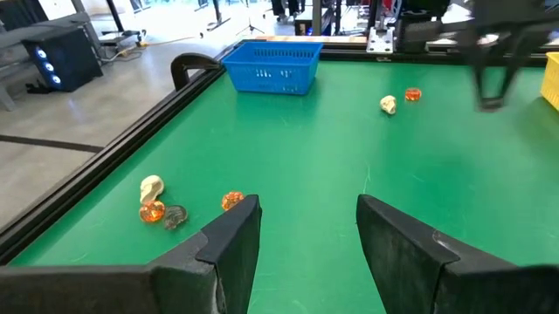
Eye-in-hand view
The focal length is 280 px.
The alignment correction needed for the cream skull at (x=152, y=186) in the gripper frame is 15 centimetres left and 7 centimetres down.
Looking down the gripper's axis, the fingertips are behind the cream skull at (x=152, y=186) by 17 centimetres.
